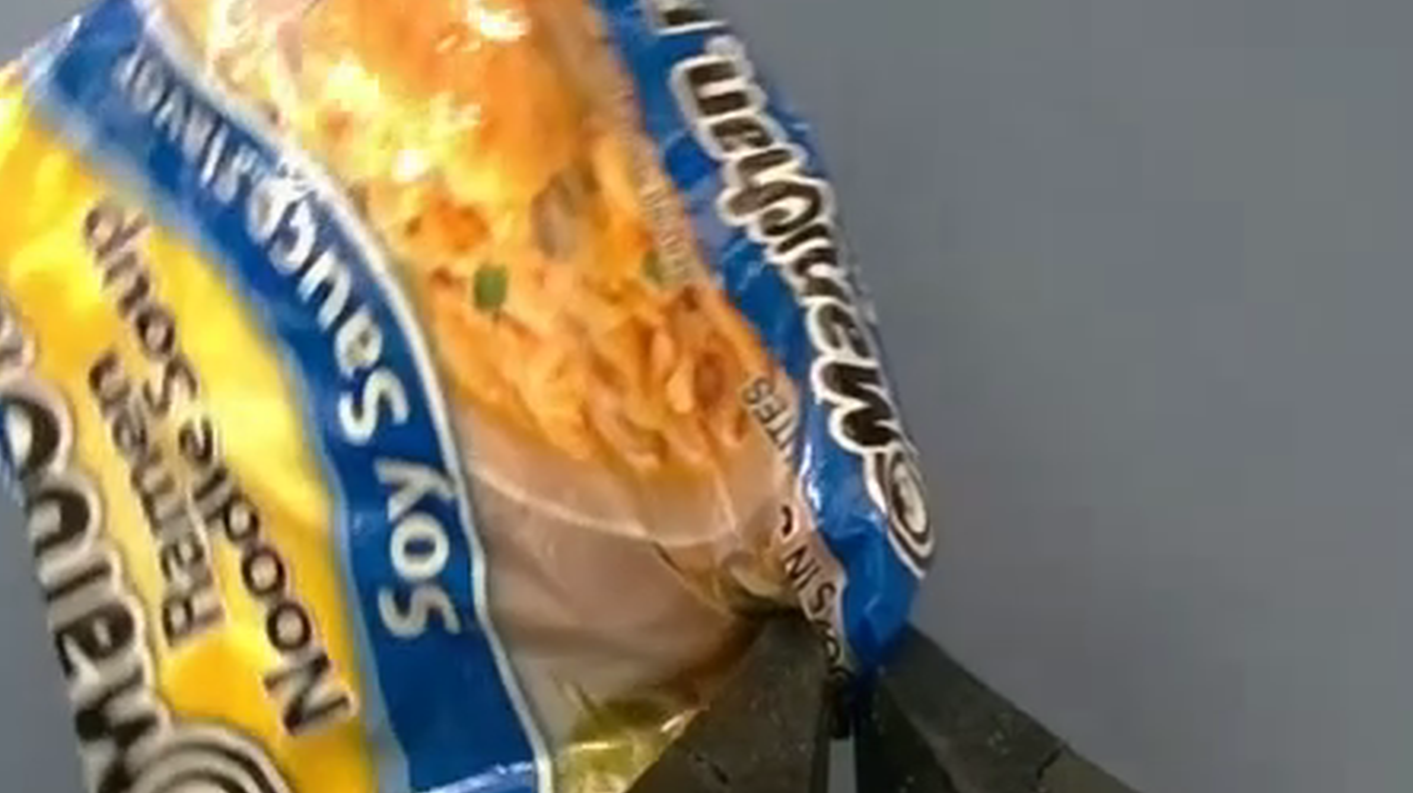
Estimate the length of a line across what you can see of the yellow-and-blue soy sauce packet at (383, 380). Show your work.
True size ≈ 9.7 cm
Endpoints: (26, 520), (835, 205)
Size in the image = √((835 − 26)² + (520 − 205)²) = 868 px
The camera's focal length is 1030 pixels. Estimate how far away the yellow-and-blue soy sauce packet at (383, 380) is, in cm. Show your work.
Depth = focal length × true size ÷ size in the image = 1030 × 9.7 ÷ 868 = 11.5 cm
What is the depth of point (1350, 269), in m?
0.15
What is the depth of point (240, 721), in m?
0.11
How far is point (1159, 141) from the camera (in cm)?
15.6
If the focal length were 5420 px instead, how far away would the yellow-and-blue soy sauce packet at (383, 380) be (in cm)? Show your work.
Depth = focal length × true size ÷ size in the image = 5420 × 9.7 ÷ 868 = 60.6 cm
